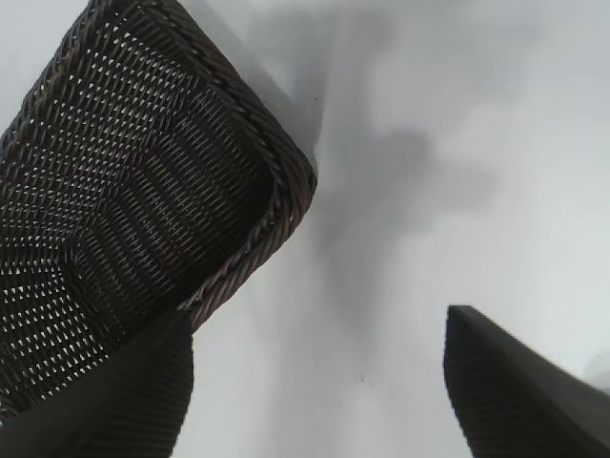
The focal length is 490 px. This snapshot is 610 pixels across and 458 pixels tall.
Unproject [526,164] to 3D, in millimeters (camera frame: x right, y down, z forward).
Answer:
(127, -31, 286)

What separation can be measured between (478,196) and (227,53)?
0.22m

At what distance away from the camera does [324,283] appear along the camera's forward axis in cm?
33.4

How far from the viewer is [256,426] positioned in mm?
348

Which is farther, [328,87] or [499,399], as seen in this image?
[328,87]

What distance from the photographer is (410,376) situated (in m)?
0.31

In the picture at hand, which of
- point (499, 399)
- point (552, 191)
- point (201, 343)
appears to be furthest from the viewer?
point (201, 343)

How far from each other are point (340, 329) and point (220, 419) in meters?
0.12

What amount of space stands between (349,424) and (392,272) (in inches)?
4.06

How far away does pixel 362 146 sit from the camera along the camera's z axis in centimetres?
33.0

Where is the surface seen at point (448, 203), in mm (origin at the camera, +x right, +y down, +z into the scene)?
(87, -9, 303)

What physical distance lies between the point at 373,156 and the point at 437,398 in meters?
0.16

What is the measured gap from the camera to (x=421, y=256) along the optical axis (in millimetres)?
308

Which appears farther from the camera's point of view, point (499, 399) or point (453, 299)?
point (453, 299)

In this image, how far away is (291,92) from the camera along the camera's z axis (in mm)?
356

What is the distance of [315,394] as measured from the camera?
0.33 meters

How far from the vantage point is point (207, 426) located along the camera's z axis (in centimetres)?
36.6

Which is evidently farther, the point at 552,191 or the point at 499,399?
the point at 552,191

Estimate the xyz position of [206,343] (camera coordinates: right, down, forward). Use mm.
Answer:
(-77, 95, 371)

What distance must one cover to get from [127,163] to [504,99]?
286 millimetres

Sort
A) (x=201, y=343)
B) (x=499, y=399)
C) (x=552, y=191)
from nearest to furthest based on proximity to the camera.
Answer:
(x=499, y=399) < (x=552, y=191) < (x=201, y=343)

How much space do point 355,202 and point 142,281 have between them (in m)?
0.19

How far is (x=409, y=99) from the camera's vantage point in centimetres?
31.8
